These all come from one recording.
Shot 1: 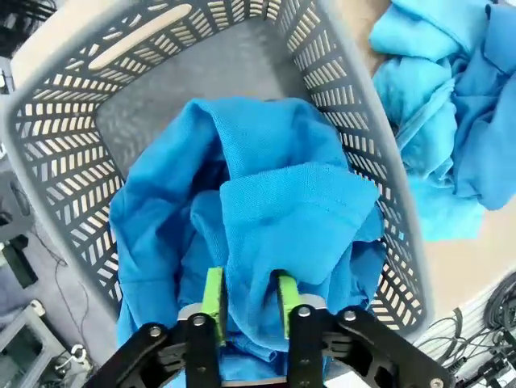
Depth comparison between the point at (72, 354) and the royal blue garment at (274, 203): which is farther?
The point at (72, 354).
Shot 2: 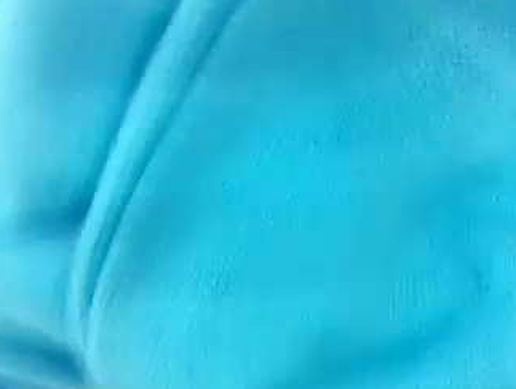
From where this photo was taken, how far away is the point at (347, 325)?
87 mm.
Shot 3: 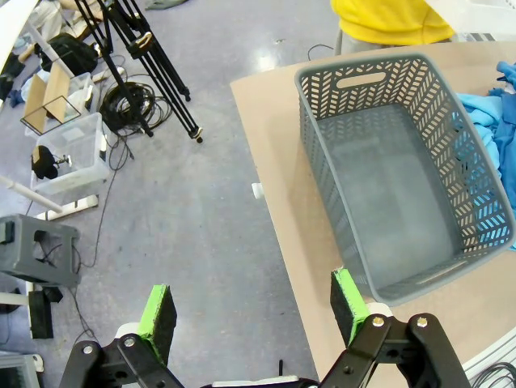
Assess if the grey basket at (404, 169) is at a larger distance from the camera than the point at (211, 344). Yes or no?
No.
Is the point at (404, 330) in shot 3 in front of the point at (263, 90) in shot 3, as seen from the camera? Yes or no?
Yes.
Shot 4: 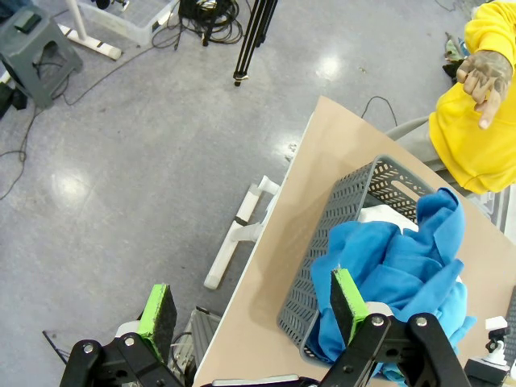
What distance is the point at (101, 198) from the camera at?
1198 mm.
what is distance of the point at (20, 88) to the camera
1066 mm.
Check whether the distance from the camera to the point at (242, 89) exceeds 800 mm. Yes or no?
Yes.
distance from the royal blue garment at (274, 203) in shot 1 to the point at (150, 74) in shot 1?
189 mm.
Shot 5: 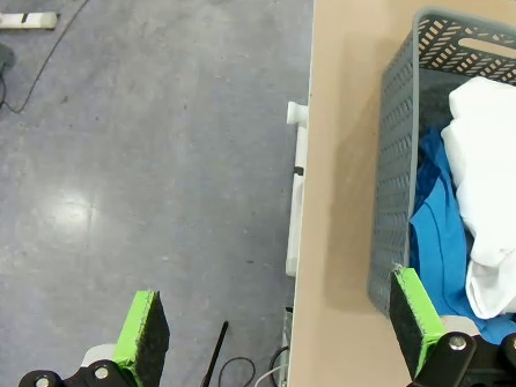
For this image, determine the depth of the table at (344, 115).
455 mm.
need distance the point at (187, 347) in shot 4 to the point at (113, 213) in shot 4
676 mm.
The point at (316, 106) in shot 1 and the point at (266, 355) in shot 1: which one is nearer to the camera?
The point at (266, 355) in shot 1.
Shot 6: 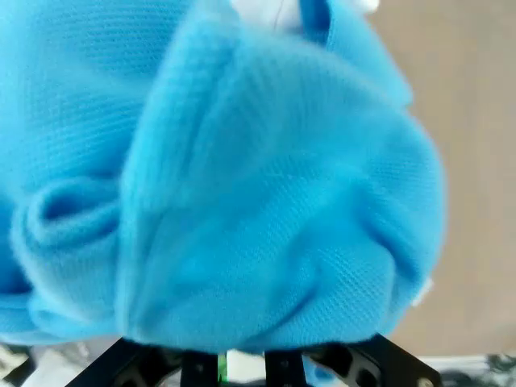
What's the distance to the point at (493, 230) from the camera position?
213 mm.
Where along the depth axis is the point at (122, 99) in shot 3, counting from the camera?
1668 mm.
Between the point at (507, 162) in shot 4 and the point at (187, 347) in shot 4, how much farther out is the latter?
544 mm.
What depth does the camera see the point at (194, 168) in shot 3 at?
1448 mm.
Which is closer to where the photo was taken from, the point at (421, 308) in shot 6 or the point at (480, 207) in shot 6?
The point at (480, 207) in shot 6.
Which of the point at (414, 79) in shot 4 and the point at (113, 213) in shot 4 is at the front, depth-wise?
The point at (113, 213) in shot 4.
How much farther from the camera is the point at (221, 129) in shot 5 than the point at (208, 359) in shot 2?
1253 mm.
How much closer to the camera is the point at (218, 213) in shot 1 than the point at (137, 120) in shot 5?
1126 mm.
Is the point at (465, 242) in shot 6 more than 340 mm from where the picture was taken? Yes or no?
No.
